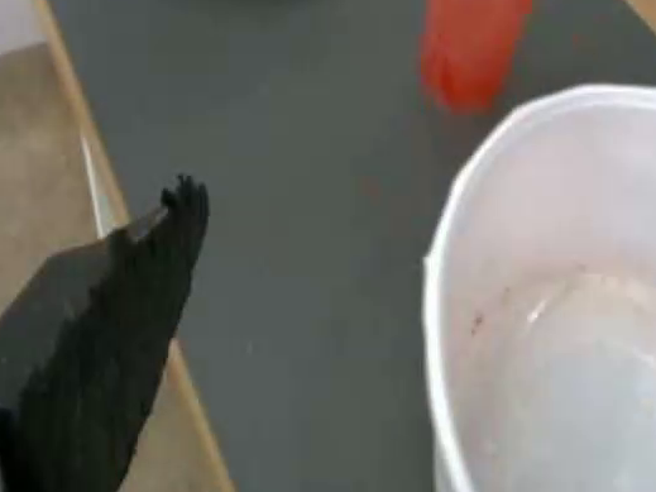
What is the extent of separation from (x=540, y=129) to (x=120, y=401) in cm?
22.7

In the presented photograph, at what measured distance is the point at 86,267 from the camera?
102 millimetres

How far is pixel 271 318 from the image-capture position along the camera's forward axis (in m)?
0.34

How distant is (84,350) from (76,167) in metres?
1.36

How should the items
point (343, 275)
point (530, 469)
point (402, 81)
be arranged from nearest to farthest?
point (530, 469)
point (343, 275)
point (402, 81)

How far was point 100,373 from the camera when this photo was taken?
0.10 metres

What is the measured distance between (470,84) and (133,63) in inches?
8.67

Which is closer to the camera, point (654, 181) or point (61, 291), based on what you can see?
point (61, 291)

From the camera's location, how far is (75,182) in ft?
4.39

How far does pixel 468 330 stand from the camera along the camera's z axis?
316 mm

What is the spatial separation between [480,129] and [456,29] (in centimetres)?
7.0

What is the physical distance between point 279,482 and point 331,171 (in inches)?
5.82

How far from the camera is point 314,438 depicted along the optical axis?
0.31m

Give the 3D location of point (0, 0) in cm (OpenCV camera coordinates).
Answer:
(-70.3, -40.1, 141.4)

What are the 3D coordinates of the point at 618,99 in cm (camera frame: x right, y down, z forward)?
(14.2, -5.4, 28.4)

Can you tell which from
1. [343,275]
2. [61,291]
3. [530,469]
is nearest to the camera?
[61,291]

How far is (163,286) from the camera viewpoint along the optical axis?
117 millimetres

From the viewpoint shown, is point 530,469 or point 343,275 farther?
point 343,275

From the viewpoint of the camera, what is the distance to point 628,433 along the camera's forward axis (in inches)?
12.06

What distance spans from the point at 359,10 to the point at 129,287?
0.38 m

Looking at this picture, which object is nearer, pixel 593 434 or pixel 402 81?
pixel 593 434

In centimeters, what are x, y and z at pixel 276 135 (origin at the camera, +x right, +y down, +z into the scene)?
(-3.2, -5.3, 39.7)

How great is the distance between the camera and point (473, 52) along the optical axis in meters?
0.36
